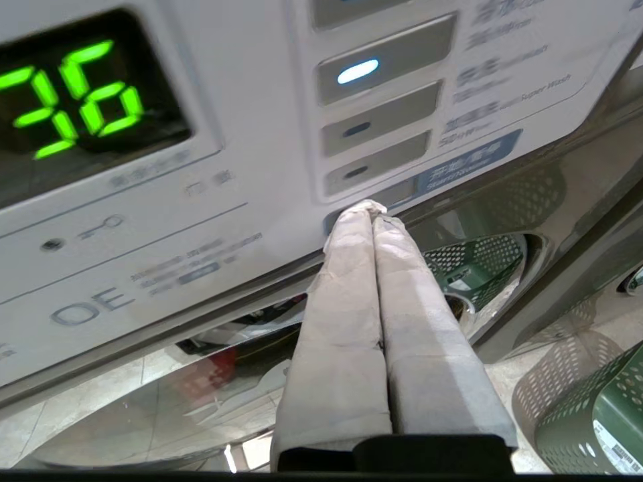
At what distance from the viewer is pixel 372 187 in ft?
0.509

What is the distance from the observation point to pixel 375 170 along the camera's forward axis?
0.492 feet

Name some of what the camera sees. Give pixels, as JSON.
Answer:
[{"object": "control panel", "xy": [382, 128]}]

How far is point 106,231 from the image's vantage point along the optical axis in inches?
4.71

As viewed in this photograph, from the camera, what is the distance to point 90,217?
0.380ft

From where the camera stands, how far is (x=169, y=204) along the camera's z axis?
121mm

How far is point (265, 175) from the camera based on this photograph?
131 mm
